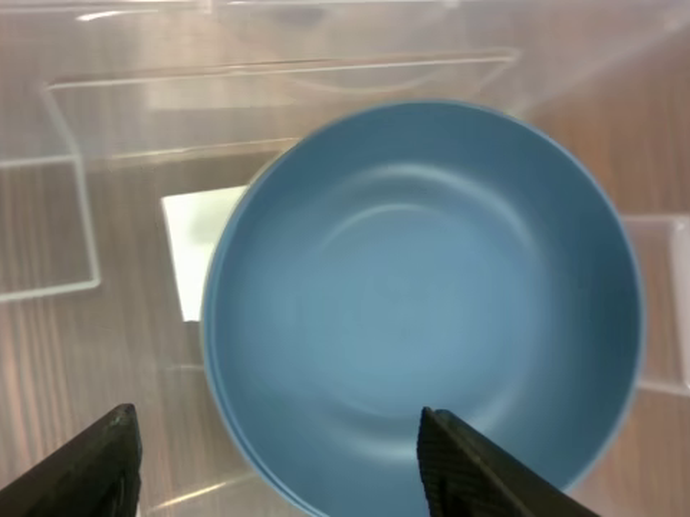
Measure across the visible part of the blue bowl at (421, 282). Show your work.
Actual size ≈ 21.9 cm
Edge pixels: (204, 347), (636, 267)
Size in pixels = √((636 - 204)² + (347 - 267)²) = 439 px
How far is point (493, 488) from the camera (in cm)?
6.4
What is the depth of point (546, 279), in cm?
26.4
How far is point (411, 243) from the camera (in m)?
0.266
